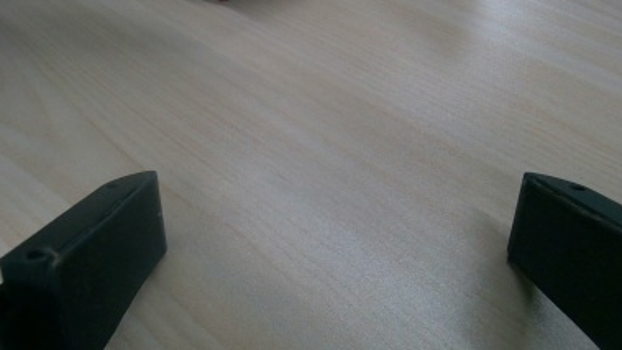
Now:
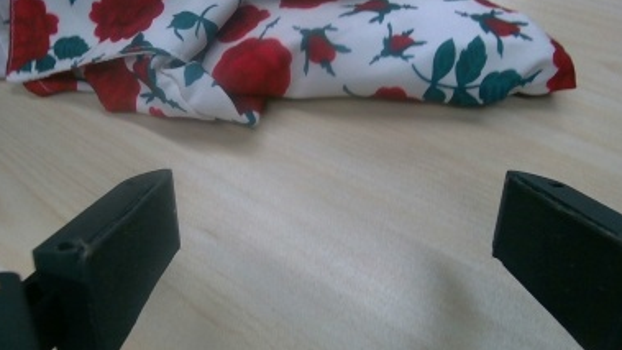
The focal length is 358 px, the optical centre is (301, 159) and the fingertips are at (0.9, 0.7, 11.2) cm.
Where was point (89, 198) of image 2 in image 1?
[146, 128]
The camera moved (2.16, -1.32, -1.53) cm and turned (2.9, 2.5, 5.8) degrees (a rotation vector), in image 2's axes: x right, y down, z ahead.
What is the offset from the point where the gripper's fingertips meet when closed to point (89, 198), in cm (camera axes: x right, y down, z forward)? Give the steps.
Same point in image 1: (146, 128)
Lens distortion: small
With the camera's turn undone = (146, 128) rotated by (-2.9, -2.5, -5.8) degrees = (126, 163)
Shift in x = 126 - 89 = 37 px
Pixels from centre = 126 - 301 = -175 px
Depth = (focal length * move right - pixels from centre * move ahead) / shift = (358 * 2.16 - (-175) * (-1.53)) / 37 = (773.28 - 267.75) / 37 = 505.53 / 37 = 13.7 cm
Right of the camera = (x - centre x) * depth / focal length = (89 - 301) * 13.7 / 358 = -8.1 cm
Down from the camera = (y - centre y) * depth / focal length = (198 - 159) * 13.7 / 358 = 1.5 cm
From the fingertips = (right, down, depth) - fingertips = (-8.1, 1.5, 13.7) - (0.9, 0.7, 11.2) = (-9.0, 0.8, 2.5) cm
Would closing now pinch that exact spot? no
